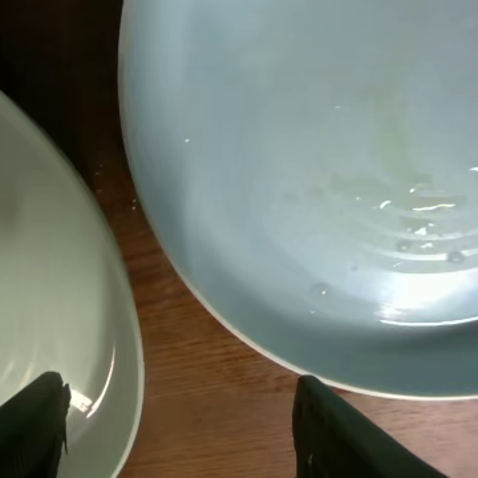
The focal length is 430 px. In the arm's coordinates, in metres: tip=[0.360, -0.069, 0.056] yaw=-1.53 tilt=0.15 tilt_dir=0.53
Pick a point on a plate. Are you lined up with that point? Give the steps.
Plate: at (364, 137)
Where the gripper would land: (188, 296)
Error right in the image ≈ 0.052 m
Error up in the image ≈ 0.053 m
Image right, in the arm's axes = (cos(yaw), sin(yaw)) = (cos(-1.53), sin(-1.53)) = (0.041, -0.999)
Image up, in the arm's axes = (-sin(yaw), cos(yaw)) = (0.999, 0.041)
Move = error right × image right + error up × image up = 0.052 × (0.041, -0.999) + 0.053 × (0.999, 0.041) = (0.055, -0.050) m
New position = tip + move = (0.360, -0.069) + (0.055, -0.050) = (0.415, -0.119) m
Distance to move = √(0.055² + (-0.050)²) = 0.074 m
Lined up (within 0.02 m)? 0.074 ≥ 0.02, so no
